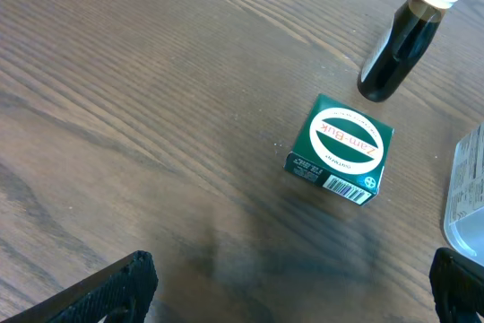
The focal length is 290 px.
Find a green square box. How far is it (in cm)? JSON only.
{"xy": [342, 149], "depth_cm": 20.3}
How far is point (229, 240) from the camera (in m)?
0.181
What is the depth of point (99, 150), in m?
0.190
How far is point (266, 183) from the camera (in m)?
0.205
